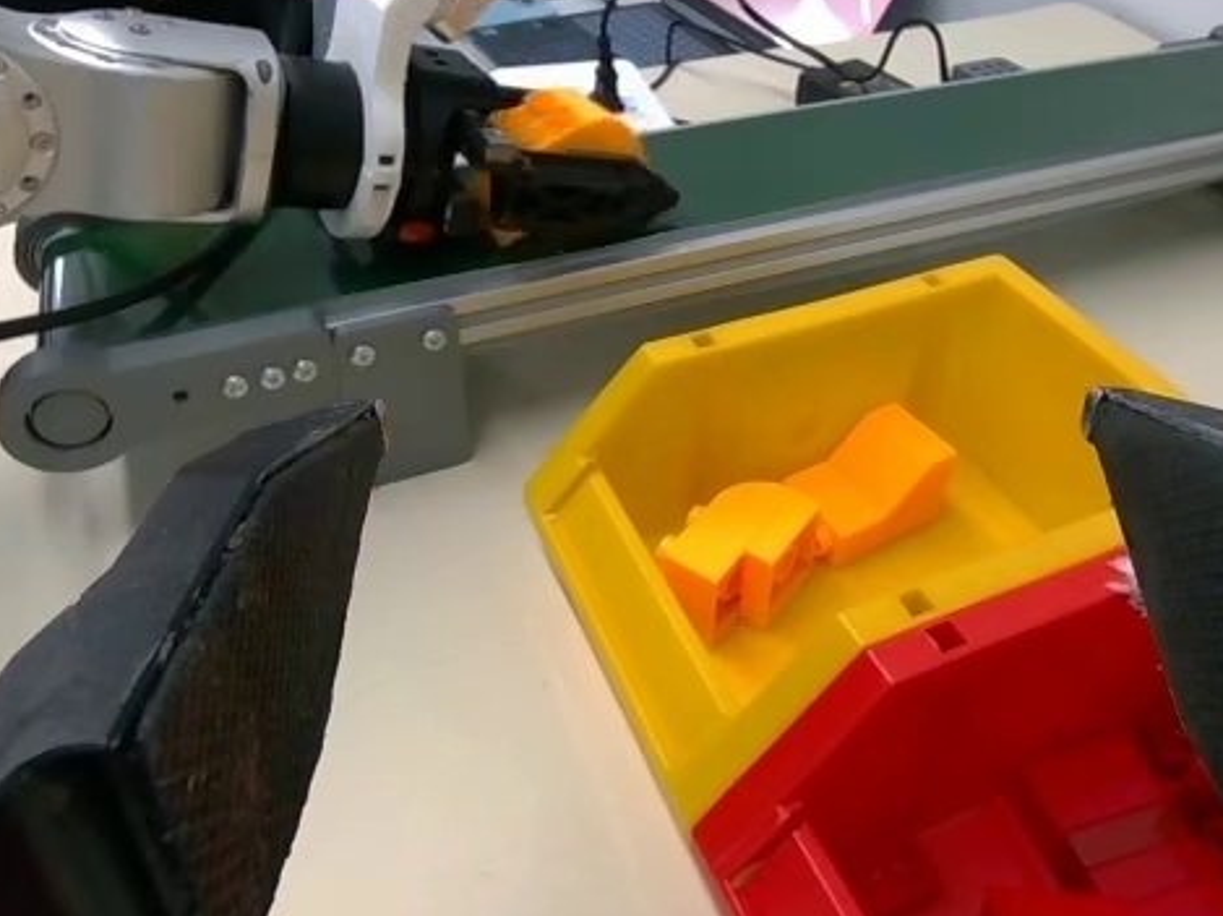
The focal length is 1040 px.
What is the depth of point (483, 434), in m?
0.39
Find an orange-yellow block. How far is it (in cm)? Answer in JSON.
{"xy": [882, 486], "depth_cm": 33.8}
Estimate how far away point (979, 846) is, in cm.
25.8
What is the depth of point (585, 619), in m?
0.29
